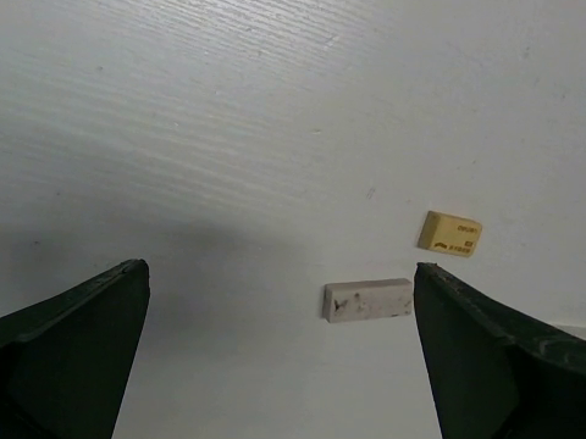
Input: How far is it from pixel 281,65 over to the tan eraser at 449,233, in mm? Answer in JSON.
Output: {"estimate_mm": 137}
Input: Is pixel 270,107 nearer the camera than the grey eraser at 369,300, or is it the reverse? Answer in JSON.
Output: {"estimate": "pixel 270,107"}
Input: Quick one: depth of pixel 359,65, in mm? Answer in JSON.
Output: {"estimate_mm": 246}
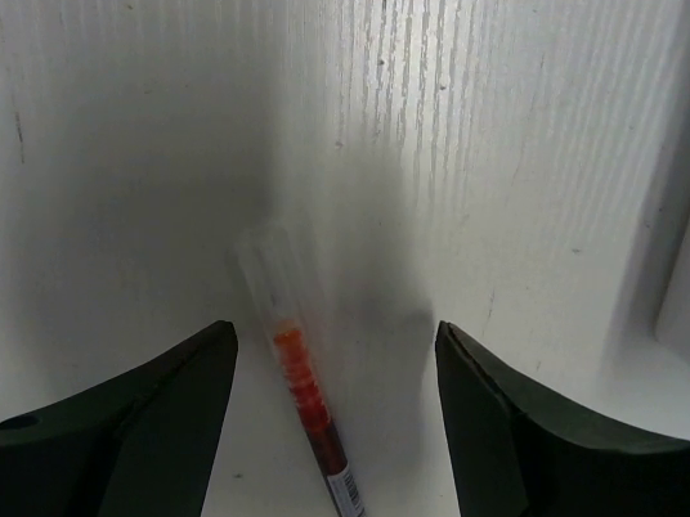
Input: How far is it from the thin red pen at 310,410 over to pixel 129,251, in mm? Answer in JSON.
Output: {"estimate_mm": 72}
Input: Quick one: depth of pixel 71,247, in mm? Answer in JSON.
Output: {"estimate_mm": 139}
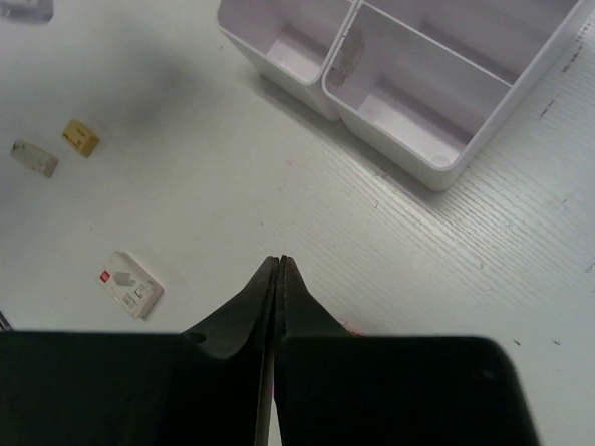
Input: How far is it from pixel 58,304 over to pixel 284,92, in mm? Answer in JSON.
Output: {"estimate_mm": 291}
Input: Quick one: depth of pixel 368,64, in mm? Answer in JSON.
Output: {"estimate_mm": 262}
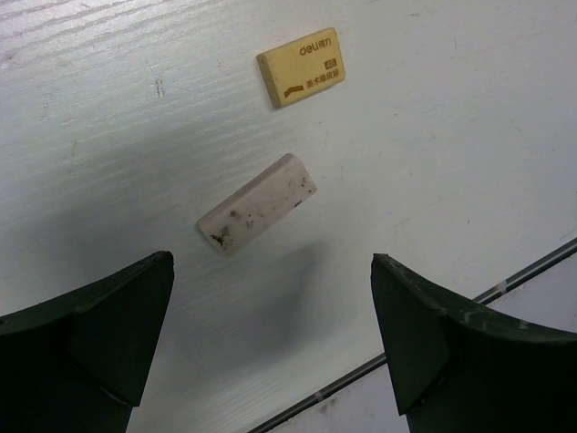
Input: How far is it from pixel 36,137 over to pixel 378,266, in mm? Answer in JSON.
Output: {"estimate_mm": 137}
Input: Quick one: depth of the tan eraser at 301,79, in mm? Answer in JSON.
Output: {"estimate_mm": 148}
